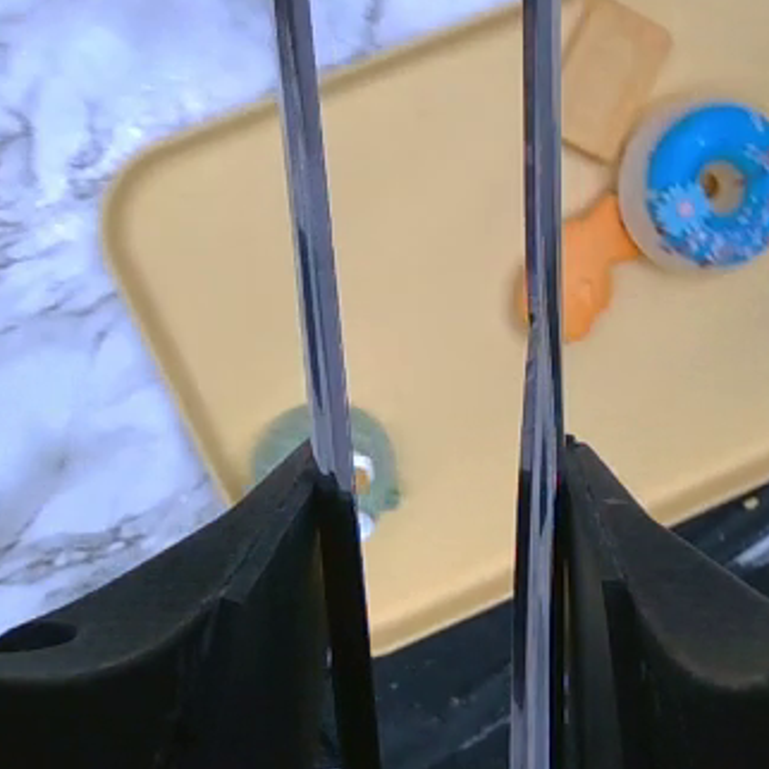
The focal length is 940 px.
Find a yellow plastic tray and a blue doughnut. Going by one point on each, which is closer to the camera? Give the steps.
Yellow plastic tray: at (720, 380), depth ~ 40.1 cm
Blue doughnut: at (731, 139), depth ~ 35.1 cm
Comparison: 35.1 < 40.1
Closer: blue doughnut
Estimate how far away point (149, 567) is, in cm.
9.3
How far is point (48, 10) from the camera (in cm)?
33.4
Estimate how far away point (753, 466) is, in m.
0.408
